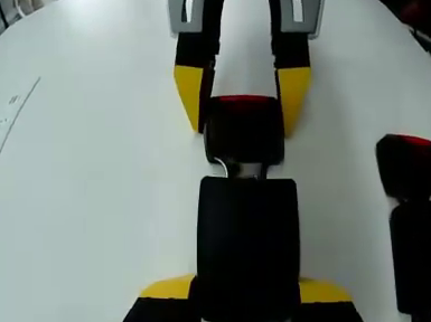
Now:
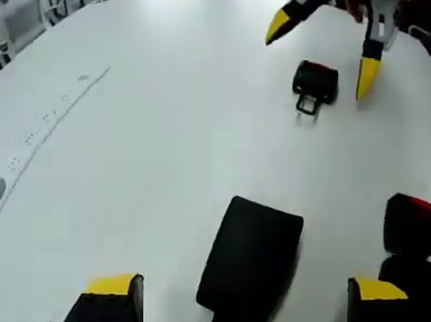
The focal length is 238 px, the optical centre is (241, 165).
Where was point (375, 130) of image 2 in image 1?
[339, 73]
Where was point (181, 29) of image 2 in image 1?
[106, 18]
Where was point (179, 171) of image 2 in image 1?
[136, 170]
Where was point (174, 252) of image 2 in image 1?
[158, 267]
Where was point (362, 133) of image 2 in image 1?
[327, 79]
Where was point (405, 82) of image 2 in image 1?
[355, 21]
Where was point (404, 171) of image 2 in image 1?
[382, 110]
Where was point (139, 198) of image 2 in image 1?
[101, 215]
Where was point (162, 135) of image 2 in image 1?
[108, 135]
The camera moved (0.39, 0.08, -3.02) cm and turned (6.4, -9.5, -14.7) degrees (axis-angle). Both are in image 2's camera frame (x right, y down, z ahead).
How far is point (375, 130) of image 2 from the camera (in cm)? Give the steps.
In image 1: (339, 73)
Lens distortion: too large to triangulate
Depth by eye ≈ 23.2 cm
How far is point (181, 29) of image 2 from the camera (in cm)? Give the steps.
In image 1: (106, 18)
Lens distortion: too large to triangulate
Depth by eye ≈ 36.3 cm
